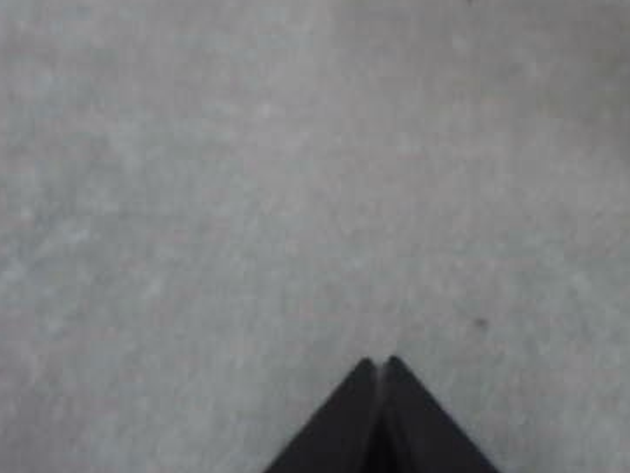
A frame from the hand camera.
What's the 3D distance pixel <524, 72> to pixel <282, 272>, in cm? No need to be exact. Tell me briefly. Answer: Estimated: 18 centimetres.
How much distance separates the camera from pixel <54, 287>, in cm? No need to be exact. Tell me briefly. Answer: 29 centimetres from the camera.
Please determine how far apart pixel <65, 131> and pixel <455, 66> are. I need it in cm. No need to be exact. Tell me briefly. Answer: approx 19 centimetres
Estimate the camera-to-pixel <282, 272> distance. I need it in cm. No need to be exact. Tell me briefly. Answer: Approximately 29 centimetres.
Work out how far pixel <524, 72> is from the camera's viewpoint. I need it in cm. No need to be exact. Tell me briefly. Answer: 39 centimetres.
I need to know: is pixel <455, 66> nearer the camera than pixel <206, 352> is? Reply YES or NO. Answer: NO.
